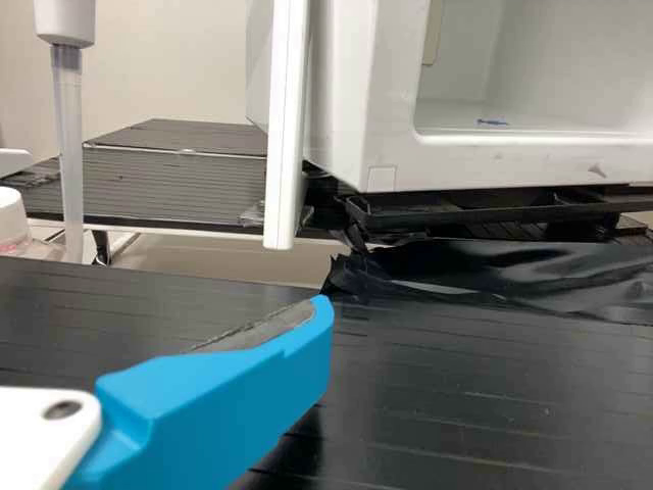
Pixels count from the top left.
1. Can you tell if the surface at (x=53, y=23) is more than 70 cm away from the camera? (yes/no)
No.
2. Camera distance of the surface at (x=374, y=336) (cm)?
23.7 cm.
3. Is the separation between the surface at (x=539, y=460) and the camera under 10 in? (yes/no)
Yes.
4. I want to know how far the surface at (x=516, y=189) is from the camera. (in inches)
13.5 in.
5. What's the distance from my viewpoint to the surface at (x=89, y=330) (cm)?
23.7 cm.
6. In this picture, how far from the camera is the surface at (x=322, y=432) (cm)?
17.7 cm.
